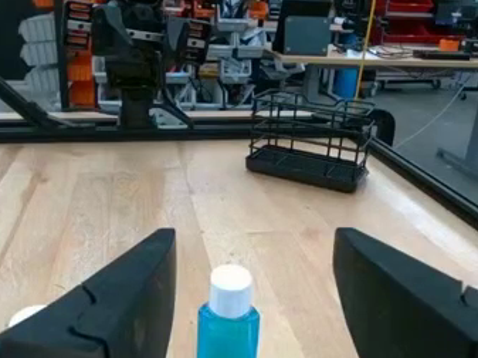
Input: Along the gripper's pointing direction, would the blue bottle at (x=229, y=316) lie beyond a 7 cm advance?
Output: yep
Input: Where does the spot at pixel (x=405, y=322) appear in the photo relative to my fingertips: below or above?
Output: below
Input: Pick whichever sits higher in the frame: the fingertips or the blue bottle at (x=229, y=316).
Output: the fingertips
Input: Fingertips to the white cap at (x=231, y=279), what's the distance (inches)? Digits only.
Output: 6.2
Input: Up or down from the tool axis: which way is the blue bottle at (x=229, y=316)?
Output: down
